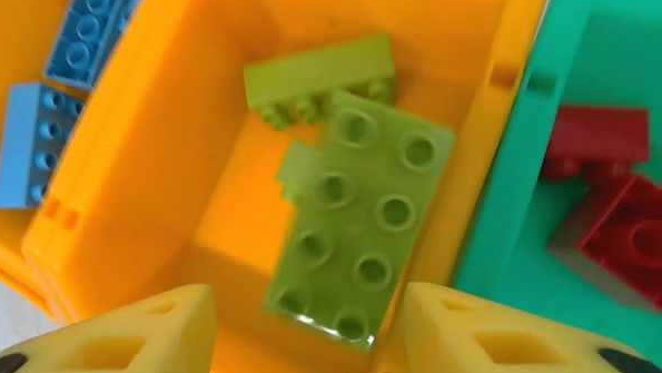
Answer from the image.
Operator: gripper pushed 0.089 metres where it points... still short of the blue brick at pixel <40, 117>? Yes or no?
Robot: yes
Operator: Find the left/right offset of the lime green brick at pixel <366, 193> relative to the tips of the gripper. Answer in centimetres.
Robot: right 1.5 centimetres
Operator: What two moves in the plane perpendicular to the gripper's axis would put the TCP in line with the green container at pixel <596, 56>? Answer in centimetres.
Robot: right 9.0 centimetres; up 3.7 centimetres
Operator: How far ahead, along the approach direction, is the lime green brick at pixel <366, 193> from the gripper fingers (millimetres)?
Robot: around 28 millimetres
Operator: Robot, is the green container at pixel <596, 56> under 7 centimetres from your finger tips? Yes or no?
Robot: no
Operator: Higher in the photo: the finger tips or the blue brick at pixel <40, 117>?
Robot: the blue brick at pixel <40, 117>
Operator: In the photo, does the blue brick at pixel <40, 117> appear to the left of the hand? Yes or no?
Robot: yes
